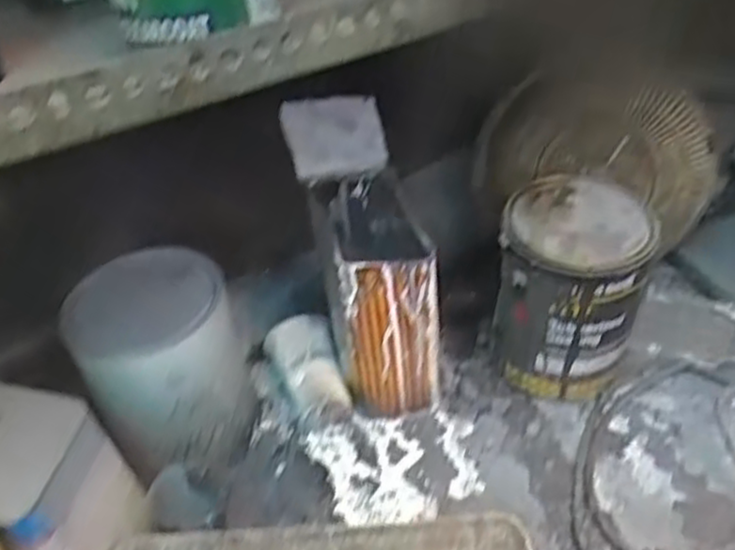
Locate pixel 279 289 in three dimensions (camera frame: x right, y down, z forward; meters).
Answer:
(-0.125, 0.021, 1.044)

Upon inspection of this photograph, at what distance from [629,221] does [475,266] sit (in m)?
0.312

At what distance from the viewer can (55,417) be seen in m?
0.567

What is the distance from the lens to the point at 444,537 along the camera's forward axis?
2.023 feet

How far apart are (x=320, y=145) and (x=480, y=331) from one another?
0.370m

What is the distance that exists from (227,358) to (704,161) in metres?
0.622

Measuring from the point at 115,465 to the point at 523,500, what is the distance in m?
0.423

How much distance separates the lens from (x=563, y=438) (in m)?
0.839

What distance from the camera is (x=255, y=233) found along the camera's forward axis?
976mm

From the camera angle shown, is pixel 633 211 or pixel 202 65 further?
pixel 633 211

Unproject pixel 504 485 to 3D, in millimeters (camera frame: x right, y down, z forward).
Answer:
(148, 229, 798)

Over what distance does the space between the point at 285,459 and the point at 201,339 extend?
191 mm

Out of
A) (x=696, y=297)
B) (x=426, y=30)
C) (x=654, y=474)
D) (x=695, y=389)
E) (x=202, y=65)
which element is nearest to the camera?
(x=202, y=65)

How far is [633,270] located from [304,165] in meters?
0.349

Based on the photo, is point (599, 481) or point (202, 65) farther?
point (599, 481)

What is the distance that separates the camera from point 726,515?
0.739 metres

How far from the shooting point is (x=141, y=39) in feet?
1.383

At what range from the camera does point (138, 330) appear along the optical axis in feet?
2.289

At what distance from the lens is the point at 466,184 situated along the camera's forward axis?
3.388 ft

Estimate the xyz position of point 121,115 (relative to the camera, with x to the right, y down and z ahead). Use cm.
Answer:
(-13.0, -8.4, 39.0)

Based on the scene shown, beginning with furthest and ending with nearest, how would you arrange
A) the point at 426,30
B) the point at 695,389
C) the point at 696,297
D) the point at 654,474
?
1. the point at 696,297
2. the point at 695,389
3. the point at 654,474
4. the point at 426,30

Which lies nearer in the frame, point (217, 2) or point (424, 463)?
point (217, 2)

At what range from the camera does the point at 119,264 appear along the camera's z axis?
704 mm
